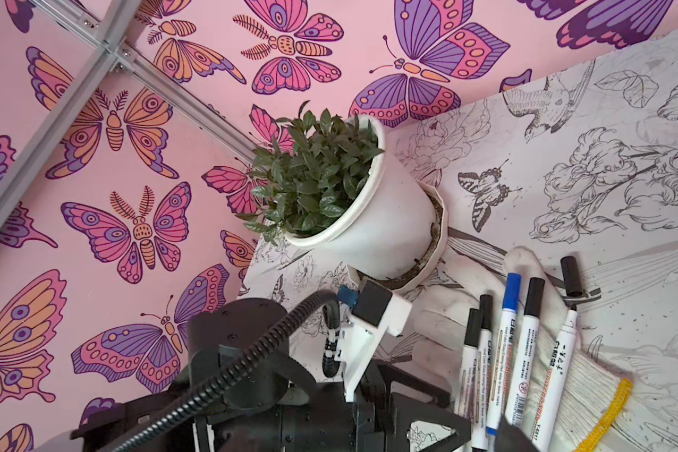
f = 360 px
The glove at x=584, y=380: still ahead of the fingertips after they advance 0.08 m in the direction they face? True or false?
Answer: True.
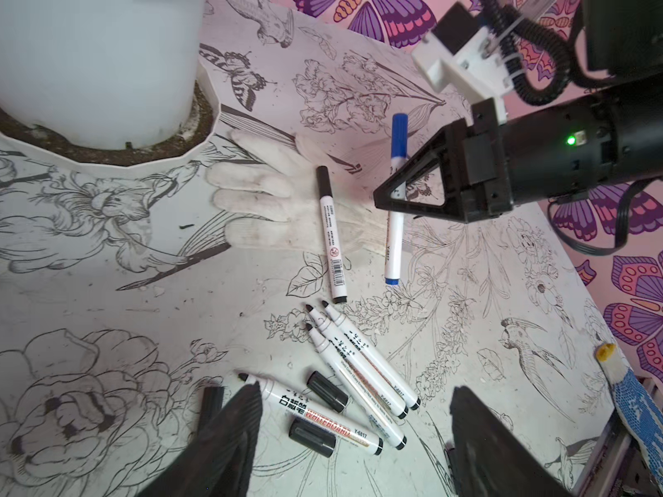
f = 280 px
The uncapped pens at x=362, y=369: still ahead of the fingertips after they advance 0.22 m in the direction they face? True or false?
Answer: False.
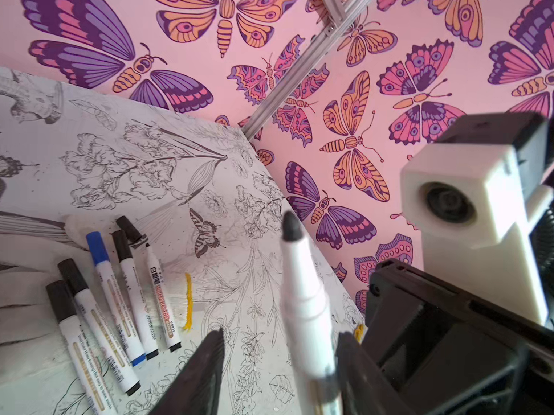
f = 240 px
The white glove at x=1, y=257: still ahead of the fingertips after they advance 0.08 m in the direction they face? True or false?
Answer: True.
